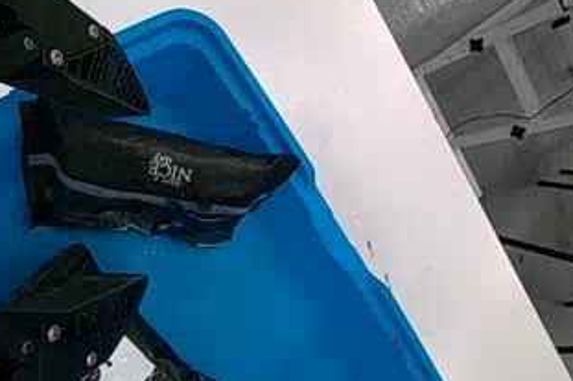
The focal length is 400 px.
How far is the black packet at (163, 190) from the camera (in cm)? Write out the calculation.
True span ~ 12.1 cm
Opposite edges: (22, 159), (252, 210)
Apparent span = sqrt((252 - 22)**2 + (210 - 159)**2) = 236 px
Depth = focal length * true span / apparent span = 400 * 12.1 / 236 = 20.5 cm
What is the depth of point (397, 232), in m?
0.364
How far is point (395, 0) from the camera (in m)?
1.408
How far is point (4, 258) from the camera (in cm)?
22.9
